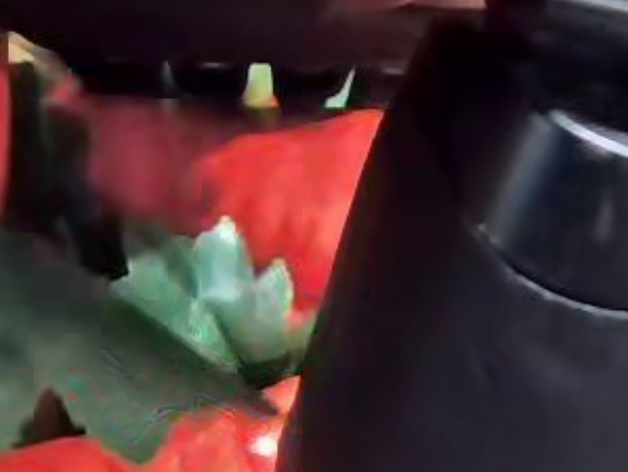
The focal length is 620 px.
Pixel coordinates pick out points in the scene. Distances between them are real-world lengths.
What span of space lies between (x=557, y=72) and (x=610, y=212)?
1.2 cm

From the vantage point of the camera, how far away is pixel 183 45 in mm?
68

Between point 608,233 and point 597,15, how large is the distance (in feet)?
0.054

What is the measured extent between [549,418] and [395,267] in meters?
0.017

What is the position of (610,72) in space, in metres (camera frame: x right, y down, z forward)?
(0.022, -0.012, 0.050)

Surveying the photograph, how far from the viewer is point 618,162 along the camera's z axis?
44mm

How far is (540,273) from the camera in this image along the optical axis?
4.7 cm

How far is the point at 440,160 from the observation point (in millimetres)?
51

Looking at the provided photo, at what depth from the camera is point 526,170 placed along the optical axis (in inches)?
1.81

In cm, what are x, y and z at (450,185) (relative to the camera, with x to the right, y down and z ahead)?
(1.1, -0.4, 5.0)

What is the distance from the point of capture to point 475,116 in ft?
0.162

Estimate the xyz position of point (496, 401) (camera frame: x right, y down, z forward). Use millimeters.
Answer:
(14, 13, 51)

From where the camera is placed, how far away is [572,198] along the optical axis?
4.5 cm

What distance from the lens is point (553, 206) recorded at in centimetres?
4.6

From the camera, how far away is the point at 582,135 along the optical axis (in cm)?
4.4
